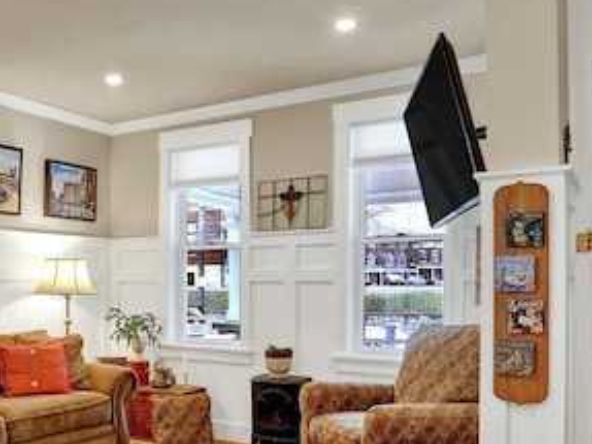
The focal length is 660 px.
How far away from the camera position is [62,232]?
527 cm

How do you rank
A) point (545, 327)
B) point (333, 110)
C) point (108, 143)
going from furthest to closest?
point (108, 143) > point (333, 110) > point (545, 327)

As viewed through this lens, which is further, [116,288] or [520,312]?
[116,288]

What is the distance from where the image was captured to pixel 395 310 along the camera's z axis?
4.71 metres

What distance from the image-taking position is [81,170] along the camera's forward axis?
5.47 m

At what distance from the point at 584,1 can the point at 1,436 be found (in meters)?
3.45

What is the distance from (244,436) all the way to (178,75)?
2.71m

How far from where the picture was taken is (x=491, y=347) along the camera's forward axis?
2.43m

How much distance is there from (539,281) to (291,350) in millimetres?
2635

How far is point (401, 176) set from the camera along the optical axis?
4779mm

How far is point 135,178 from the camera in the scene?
5.70 meters

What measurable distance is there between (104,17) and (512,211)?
7.76 ft

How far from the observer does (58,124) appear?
5299 mm

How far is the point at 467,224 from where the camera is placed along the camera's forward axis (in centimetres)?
441

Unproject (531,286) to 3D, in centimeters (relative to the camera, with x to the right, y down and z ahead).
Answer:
(78, 23, 238)

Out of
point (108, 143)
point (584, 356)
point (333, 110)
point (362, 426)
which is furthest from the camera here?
point (108, 143)

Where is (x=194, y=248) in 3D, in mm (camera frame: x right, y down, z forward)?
(-857, 230, 5486)

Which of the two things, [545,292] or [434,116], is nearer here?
[545,292]

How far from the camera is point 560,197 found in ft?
7.82

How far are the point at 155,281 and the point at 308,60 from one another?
2255 mm

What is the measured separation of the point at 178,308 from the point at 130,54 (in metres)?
2.19

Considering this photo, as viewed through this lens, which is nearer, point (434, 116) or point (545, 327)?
point (545, 327)

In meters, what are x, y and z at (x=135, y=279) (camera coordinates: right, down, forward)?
(-1.41, 0.50, 5.62)
